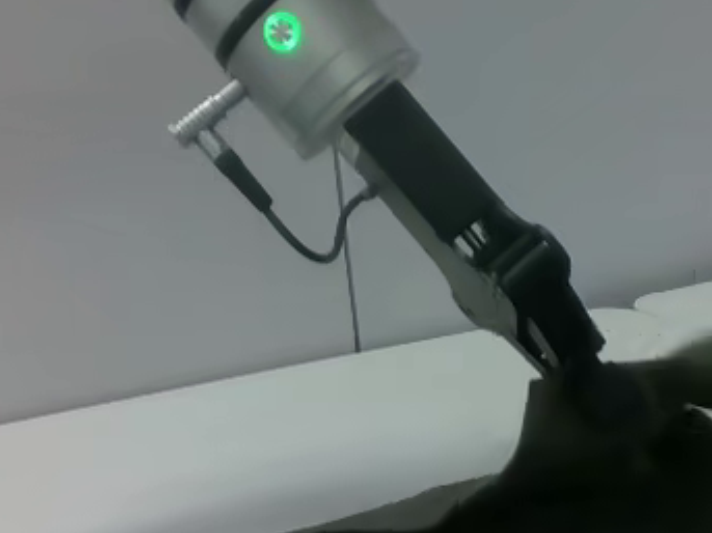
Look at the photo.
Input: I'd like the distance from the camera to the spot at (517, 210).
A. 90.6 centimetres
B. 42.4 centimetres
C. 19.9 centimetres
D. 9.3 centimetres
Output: A
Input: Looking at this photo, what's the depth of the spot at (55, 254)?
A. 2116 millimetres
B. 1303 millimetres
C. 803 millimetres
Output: C
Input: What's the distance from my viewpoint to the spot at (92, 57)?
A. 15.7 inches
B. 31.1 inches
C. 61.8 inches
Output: B
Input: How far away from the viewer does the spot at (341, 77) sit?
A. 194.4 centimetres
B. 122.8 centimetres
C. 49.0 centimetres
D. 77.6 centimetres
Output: C
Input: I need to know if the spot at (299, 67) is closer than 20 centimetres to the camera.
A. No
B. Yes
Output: A
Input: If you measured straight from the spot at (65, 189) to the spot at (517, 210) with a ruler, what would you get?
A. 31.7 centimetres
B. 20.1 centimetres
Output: A
